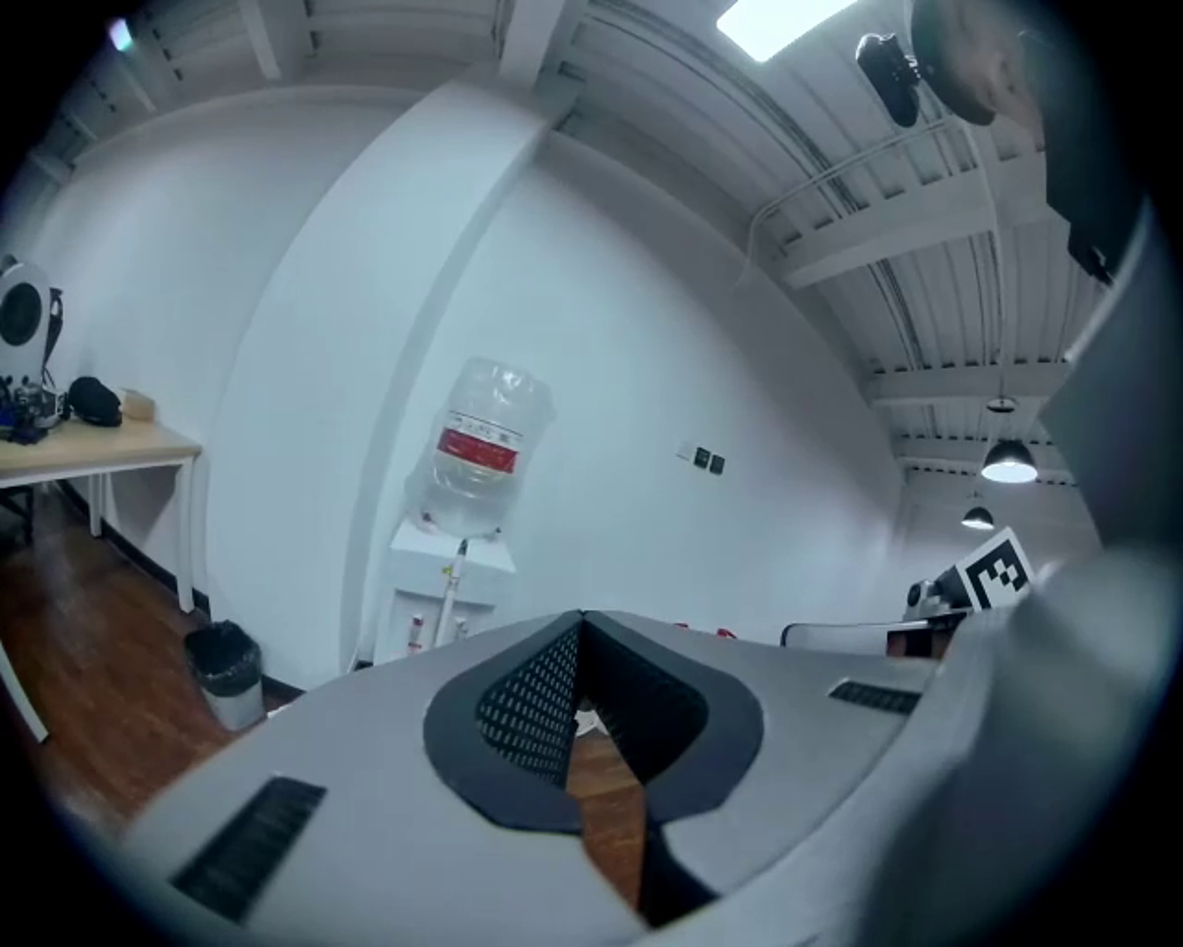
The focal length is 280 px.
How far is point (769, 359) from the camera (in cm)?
159.0
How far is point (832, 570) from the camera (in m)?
2.254
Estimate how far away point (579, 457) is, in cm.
113.2
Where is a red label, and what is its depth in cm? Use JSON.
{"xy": [470, 448], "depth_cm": 62.0}
